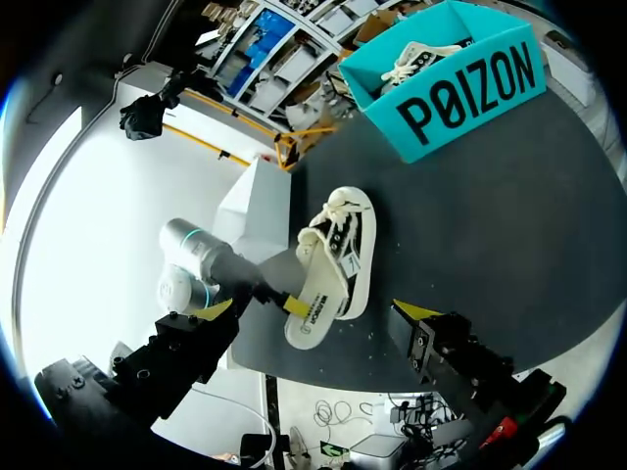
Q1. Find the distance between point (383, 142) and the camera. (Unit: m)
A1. Roughly 0.43 m from the viewpoint.

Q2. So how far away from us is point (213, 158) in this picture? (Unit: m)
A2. 1.88 m from the camera.

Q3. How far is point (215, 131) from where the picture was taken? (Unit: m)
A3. I'd say 1.92 m.

